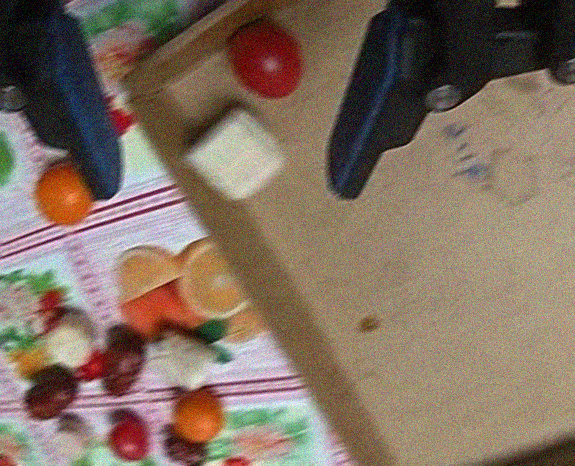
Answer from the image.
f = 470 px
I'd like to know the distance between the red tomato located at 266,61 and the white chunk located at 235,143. Approx. 1.5 inches.
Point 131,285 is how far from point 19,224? Approx. 3.3 inches.
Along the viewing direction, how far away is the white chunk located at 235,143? Approx. 7.5 inches.
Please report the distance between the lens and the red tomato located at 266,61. Approx. 7.2 inches.
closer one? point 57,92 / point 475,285 Point 57,92.
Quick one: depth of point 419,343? Approx. 9.4 inches.
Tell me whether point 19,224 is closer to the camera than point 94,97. No.
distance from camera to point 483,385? Approx. 9.4 inches.
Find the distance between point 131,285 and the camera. Approx. 10.2 inches.
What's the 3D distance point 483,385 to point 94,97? Approx. 9.4 inches.
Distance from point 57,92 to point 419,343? Approx. 8.4 inches.
